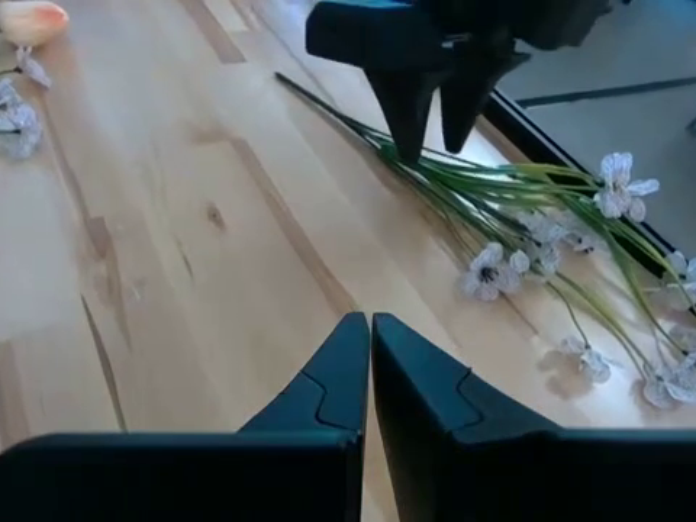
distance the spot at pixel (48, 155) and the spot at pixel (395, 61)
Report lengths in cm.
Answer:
About 22.2 centimetres, straight-line.
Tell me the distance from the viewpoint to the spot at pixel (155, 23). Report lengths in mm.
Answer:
Estimated at 413 millimetres.
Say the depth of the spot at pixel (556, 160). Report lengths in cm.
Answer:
Roughly 39.9 centimetres.
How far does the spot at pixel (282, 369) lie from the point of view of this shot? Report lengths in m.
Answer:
That's 0.241 metres.
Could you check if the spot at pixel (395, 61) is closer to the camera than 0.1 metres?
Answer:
No.
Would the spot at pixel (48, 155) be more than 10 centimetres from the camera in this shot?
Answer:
Yes.
